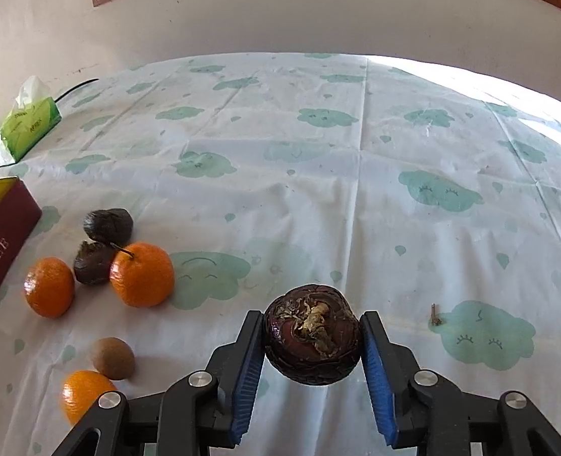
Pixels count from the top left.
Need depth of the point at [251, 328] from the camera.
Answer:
10.4 centimeters
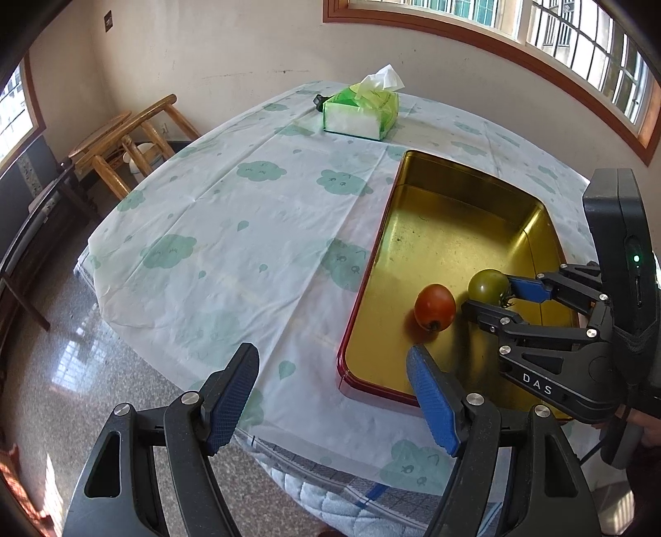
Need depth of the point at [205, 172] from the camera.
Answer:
29.0 centimeters
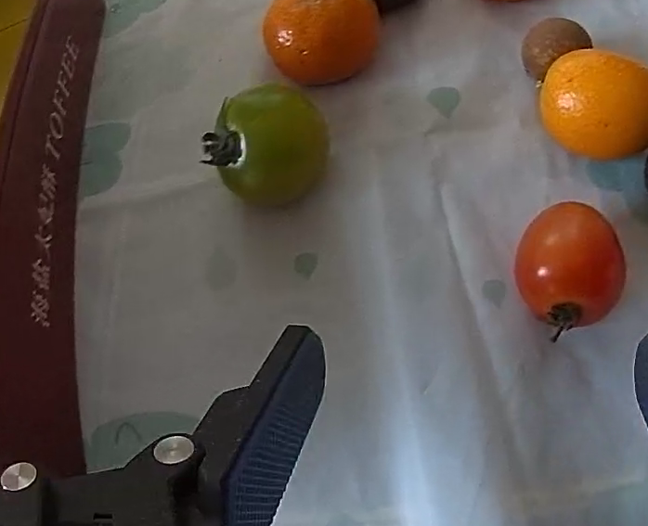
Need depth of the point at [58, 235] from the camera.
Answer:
18.2 centimeters
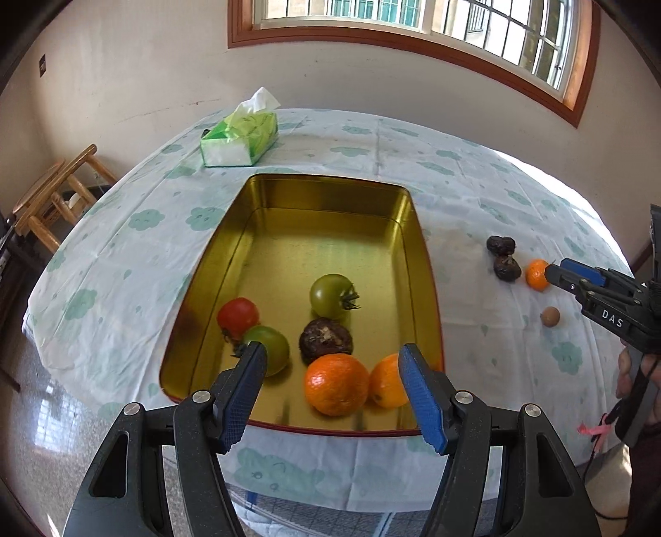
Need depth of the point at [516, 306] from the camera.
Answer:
22.9 centimeters
